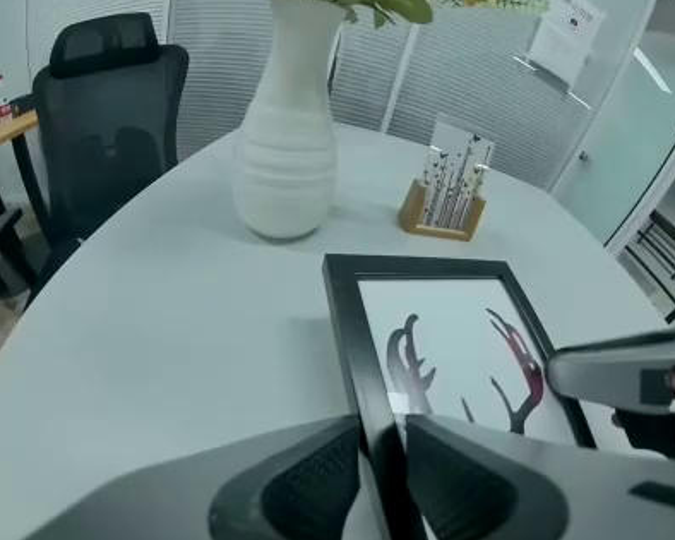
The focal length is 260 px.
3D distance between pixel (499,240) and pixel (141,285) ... 44.6 cm.
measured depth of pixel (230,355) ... 16.3 cm.
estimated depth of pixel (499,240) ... 35.3 cm.
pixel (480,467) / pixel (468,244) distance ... 31.8 cm.
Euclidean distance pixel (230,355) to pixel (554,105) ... 167.6 cm.
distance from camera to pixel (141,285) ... 19.2 cm.
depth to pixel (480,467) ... 5.4 cm.
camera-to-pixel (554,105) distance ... 93.1 cm.
